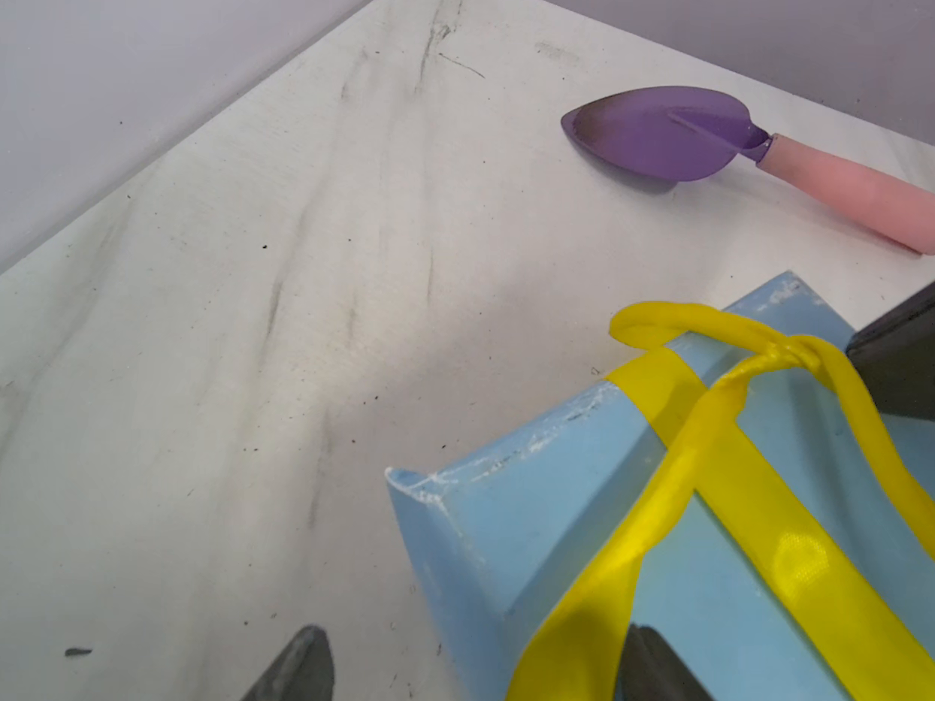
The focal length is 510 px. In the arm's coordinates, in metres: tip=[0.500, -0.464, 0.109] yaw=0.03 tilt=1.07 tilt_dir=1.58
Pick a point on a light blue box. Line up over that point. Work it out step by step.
Light blue box: at (505, 523)
Where the gripper would land: (486, 657)
Gap right in the picture: about 0.005 m
Gap up in the picture: about 0.025 m
Picture right, in the arm's axes = (cos(yaw), sin(yaw)) = (cos(0.03), sin(0.03)) = (1.000, 0.030)
Picture up, in the arm's axes = (-sin(yaw), cos(yaw)) = (-0.030, 1.000)
Move = gap right * picture right + gap up * picture up = 0.005 * (1.000, 0.030) + 0.025 * (-0.030, 1.000) = (0.004, 0.025) m
Target = tip + move = (0.500, -0.464) + (0.004, 0.025) = (0.504, -0.439) m
Distance to move = sqrt(0.004^2 + 0.025^2) = 0.025 m
Lined up before the move (within 0.02 m)? 0.025 >= 0.02, so no
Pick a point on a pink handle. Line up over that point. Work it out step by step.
Pink handle: at (881, 200)
Where the gripper would land: (486, 657)
Gap right in the picture: about 0.204 m
Gap up in the picture: about 0.198 m
Picture right, in the arm's axes = (cos(yaw), sin(yaw)) = (cos(0.03), sin(0.03)) = (1.000, 0.030)
Picture up, in the arm's axes = (-sin(yaw), cos(yaw)) = (-0.030, 1.000)
Move = gap right * picture right + gap up * picture up = 0.204 * (1.000, 0.030) + 0.198 * (-0.030, 1.000) = (0.198, 0.204) m
Target = tip + move = (0.500, -0.464) + (0.198, 0.204) = (0.698, -0.260) m
Distance to move = sqrt(0.198^2 + 0.204^2) = 0.284 m
Lined up before the move (within 0.02 m)? 0.284 >= 0.02, so no
